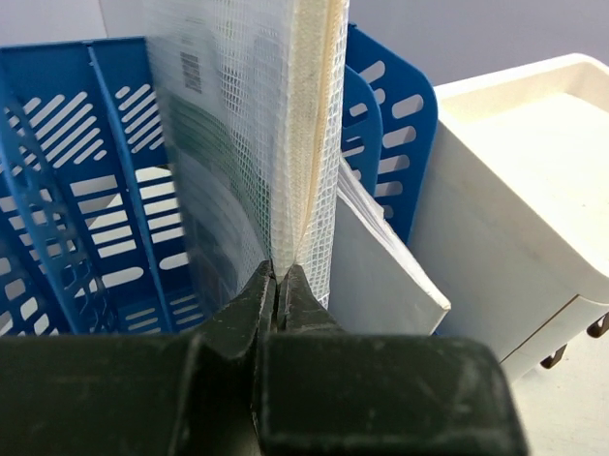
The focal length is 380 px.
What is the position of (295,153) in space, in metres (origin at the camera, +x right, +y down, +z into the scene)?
(-0.003, -0.023, 0.120)

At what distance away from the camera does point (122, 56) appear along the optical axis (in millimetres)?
259

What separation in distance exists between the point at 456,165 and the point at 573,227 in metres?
0.090

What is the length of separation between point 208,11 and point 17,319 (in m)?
0.256

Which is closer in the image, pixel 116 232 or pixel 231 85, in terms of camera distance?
pixel 231 85

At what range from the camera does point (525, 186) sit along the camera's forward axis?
10.28 inches

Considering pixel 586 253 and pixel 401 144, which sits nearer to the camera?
pixel 586 253

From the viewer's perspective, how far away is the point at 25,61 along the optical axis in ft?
0.764

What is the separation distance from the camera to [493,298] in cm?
29.7

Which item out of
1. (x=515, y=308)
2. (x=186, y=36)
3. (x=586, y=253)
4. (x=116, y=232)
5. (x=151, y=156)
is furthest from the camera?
(x=116, y=232)

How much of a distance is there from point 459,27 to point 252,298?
1.539 feet

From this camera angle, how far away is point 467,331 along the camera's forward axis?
1.087 ft

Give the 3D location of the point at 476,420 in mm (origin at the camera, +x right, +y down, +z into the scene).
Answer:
(14, 15, 30)

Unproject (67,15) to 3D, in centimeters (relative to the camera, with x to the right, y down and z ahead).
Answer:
(-28.6, -25.7, 44.9)

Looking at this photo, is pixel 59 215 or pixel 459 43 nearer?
pixel 59 215

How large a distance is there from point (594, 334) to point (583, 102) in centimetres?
24.5

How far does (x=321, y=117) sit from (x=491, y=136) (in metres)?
0.278

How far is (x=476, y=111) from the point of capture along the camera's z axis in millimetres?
348

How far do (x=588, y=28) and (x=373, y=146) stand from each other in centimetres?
35.6

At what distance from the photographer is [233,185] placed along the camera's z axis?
179 mm

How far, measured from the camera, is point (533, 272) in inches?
10.29

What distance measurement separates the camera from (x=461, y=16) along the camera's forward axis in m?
0.440

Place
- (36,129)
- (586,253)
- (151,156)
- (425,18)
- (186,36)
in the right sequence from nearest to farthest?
(186,36)
(586,253)
(36,129)
(151,156)
(425,18)
